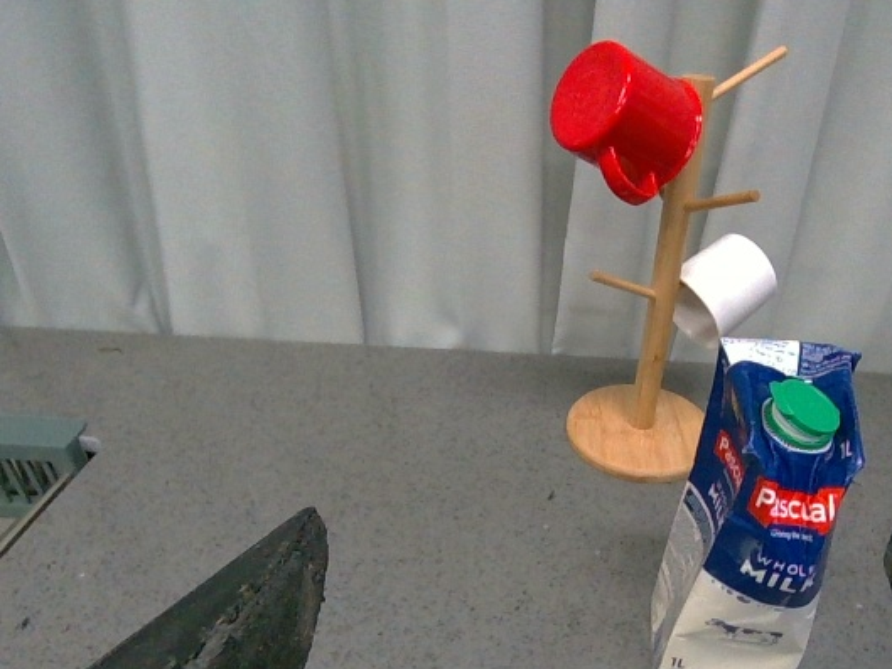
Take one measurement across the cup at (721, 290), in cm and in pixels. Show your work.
True span ~ 6.3 cm
Endpoints: (692, 258), (746, 317)
Apparent span = sqrt((746 - 692)**2 + (317 - 258)**2) = 80 px
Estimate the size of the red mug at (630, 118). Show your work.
True span ~ 9.1 cm
Endpoints: (571, 65), (682, 166)
Apparent span = sqrt((682 - 571)**2 + (166 - 65)**2) = 150 px
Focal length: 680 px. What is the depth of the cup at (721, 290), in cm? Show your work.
Depth = focal length * true span / apparent span = 680 * 6.3 / 80 = 53.5 cm
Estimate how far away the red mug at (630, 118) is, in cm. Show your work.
Depth = focal length * true span / apparent span = 680 * 9.1 / 150 = 41.3 cm
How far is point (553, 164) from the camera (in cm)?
60.6
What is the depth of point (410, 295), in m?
0.675
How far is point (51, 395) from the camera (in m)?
0.597
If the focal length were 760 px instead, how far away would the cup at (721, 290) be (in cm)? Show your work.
Depth = focal length * true span / apparent span = 760 * 6.3 / 80 = 59.9 cm
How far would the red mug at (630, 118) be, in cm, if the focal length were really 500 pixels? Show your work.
Depth = focal length * true span / apparent span = 500 * 9.1 / 150 = 30.3 cm
